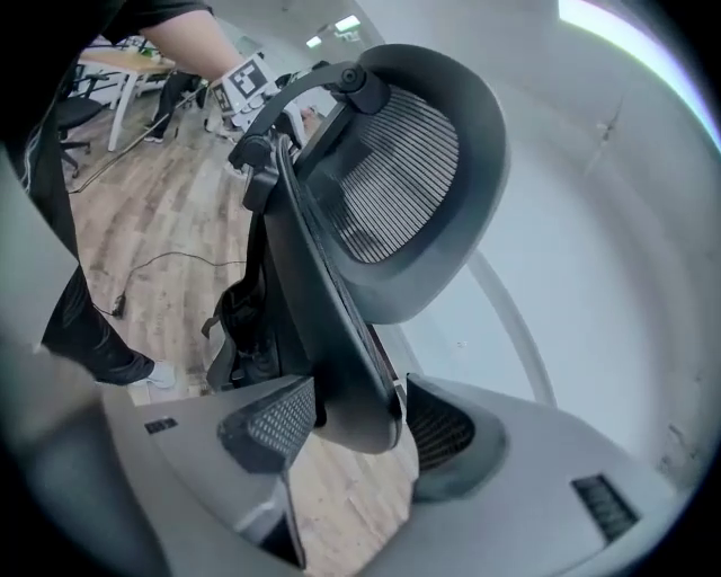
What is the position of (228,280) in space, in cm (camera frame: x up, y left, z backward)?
(6.5, 90.9, -101.2)

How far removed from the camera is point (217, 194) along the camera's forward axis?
1268 millimetres

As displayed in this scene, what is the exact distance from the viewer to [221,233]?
1129mm

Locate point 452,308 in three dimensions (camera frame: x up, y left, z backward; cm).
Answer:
(-17.9, -88.7, -148.9)

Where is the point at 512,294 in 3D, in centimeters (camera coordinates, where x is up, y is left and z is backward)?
(-4.5, -129.6, -115.1)

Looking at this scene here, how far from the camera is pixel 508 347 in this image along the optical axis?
116.1 cm

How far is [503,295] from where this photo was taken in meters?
1.23

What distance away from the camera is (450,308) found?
1.50 meters

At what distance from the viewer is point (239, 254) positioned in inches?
46.44

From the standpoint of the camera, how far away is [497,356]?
3.964 ft

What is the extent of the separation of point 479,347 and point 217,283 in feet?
7.03

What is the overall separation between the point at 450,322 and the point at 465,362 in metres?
0.40

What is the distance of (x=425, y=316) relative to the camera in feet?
5.34

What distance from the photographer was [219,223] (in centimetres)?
115.2
